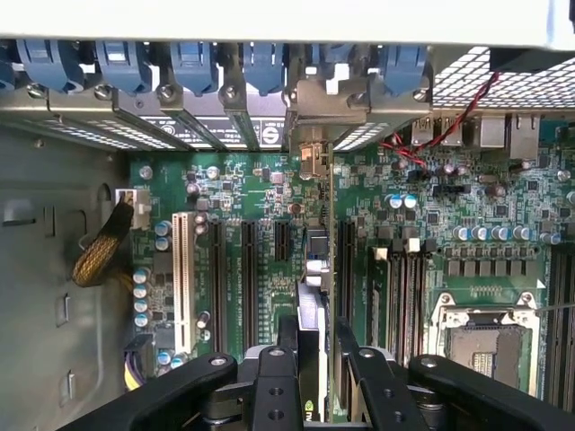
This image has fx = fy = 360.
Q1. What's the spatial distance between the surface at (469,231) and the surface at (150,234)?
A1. 20.5 cm

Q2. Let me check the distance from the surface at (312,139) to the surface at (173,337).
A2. 15.6 cm

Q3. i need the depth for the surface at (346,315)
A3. 22.8 cm

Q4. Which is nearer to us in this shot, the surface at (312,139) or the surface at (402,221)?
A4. the surface at (312,139)

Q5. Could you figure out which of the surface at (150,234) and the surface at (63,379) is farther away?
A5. the surface at (150,234)

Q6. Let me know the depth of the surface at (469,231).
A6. 22.9 cm

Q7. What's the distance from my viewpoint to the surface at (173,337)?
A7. 22.3 cm

